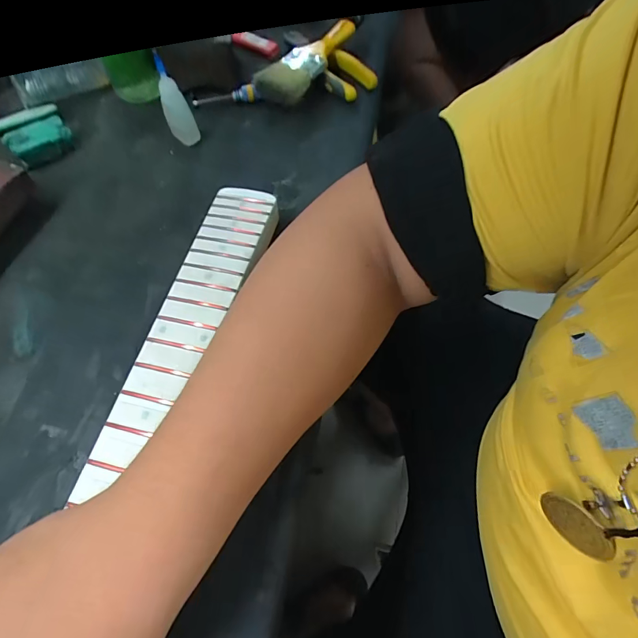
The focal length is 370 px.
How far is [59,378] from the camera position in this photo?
0.30 m

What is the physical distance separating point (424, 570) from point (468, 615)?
6.3 centimetres

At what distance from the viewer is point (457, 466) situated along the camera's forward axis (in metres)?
0.50

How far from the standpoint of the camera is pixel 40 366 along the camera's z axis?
303 mm

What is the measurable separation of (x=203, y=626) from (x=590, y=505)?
0.818 ft

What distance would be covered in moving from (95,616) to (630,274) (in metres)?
0.29

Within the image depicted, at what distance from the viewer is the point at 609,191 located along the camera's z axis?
175 mm

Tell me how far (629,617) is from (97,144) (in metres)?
0.60

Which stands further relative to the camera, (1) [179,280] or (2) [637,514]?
(1) [179,280]

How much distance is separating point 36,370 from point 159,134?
0.28 m

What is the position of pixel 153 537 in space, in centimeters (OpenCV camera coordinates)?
(-7.7, 10.2, 17.3)

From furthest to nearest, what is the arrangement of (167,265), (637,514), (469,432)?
(469,432), (167,265), (637,514)

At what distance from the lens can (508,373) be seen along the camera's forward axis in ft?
1.52

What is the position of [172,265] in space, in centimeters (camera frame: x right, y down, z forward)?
(-13.7, -5.0, 34.6)

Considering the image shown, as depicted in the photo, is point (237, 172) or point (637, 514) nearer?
point (637, 514)

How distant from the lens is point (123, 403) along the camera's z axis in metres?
0.26

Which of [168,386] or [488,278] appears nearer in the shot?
[488,278]

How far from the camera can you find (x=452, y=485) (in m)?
0.50

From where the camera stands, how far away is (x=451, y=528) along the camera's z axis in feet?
1.60

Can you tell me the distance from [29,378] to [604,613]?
1.393 ft

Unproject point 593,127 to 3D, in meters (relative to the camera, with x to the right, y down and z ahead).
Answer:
(0.125, -0.087, 0.169)

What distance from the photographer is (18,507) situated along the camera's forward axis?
10.09 inches

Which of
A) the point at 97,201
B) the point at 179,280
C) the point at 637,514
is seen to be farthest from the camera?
the point at 97,201
